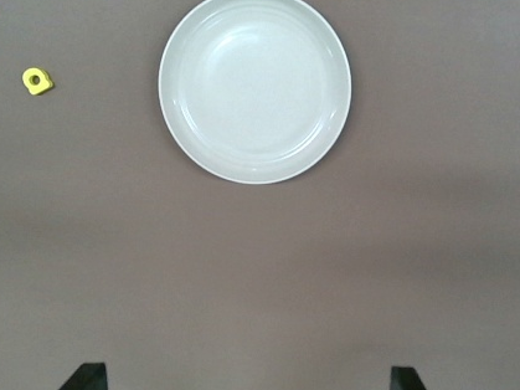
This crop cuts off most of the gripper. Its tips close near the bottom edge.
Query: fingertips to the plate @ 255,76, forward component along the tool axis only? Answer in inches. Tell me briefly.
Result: About 14.4 inches, forward only.
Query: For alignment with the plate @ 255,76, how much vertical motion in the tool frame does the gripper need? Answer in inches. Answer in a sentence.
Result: I'd say 6.0 inches up.
